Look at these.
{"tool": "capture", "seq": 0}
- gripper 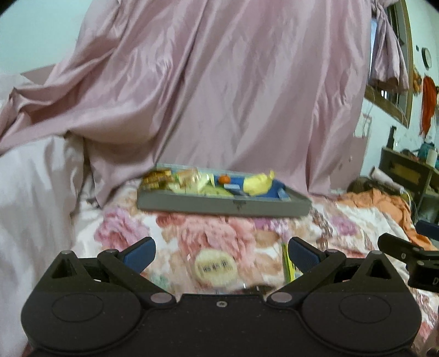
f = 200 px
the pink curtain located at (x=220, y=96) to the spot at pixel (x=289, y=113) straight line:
0.24 metres
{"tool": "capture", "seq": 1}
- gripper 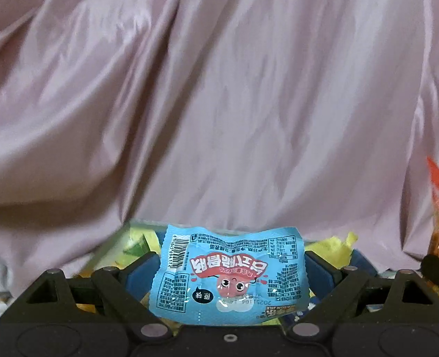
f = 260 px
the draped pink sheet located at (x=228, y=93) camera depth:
0.40 metres
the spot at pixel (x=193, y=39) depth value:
0.29 metres
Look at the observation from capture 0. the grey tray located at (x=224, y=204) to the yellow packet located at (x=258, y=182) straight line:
0.27 metres
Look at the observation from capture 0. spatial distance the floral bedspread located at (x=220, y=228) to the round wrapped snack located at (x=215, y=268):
0.08 metres
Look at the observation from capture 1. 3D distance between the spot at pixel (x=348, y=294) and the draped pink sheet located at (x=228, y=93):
0.37 metres
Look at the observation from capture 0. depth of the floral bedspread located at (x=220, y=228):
0.37 metres
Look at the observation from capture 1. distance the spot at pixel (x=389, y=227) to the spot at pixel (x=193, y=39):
0.56 metres
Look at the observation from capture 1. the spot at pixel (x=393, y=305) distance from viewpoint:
0.06 metres
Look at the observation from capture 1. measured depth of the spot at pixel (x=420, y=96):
0.46 metres
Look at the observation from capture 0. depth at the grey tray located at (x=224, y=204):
0.36 metres
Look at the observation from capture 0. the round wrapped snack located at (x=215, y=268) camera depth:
0.31 metres
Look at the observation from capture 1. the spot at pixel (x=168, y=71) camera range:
0.28 metres
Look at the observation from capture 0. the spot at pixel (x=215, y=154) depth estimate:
0.63 metres
